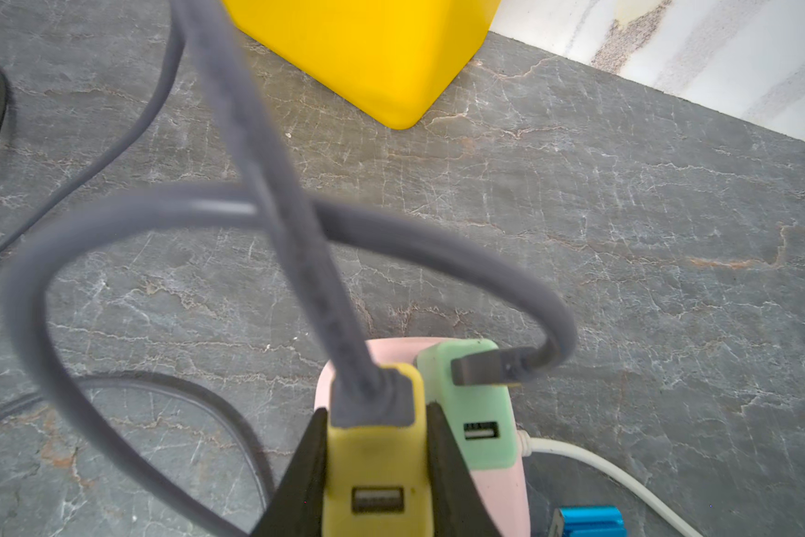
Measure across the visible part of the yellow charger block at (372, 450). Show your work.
Physical span ≈ 2.4 cm
Edge pixels: (327, 450), (427, 450)
Span in the image = 427 - 327 = 100 px
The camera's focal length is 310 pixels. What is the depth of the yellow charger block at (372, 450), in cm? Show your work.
Distance = focal length * physical span / span in the image = 310 * 2.4 / 100 = 7.4 cm
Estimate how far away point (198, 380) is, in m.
0.17
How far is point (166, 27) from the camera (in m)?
0.27
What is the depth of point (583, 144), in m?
0.27
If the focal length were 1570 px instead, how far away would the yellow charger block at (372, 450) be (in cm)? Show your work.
Distance = focal length * physical span / span in the image = 1570 * 2.4 / 100 = 37.7 cm
